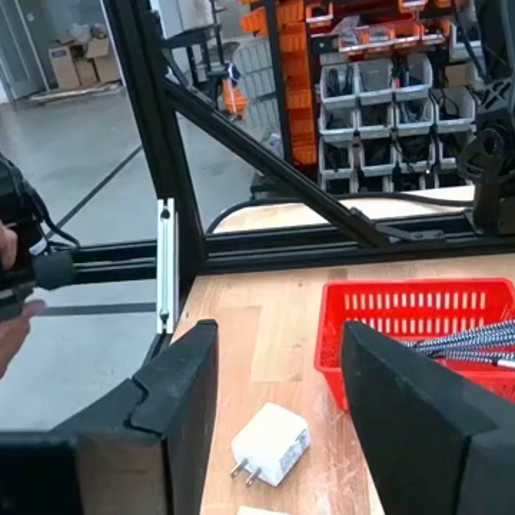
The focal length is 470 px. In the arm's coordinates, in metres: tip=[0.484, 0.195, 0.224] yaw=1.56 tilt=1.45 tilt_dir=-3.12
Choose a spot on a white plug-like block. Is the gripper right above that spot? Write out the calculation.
White plug-like block: pixel (266, 439)
Going straight down, the gripper lands: below the picture
Error right in the picture ≈ -0.028 m
Error up in the picture ≈ 0.143 m
Picture right, in the arm's axes = (cos(yaw), sin(yaw)) = (cos(1.56), sin(1.56)) = (0.011, 1.000)
Picture up, in the arm's axes = (-sin(yaw), cos(yaw)) = (-1.000, 0.011)
Move = error right × picture right + error up × picture up = -0.028 × (0.011, 1.000) + 0.143 × (-1.000, 0.011) = (-0.143, -0.026) m
New position = tip + move = (0.484, 0.195) + (-0.143, -0.026) = (0.341, 0.169) m
Length of the move = √((-0.143)² + (-0.026)²) = 0.145 m
Lined up (within 0.02 m)? 0.145 ≥ 0.02, so no
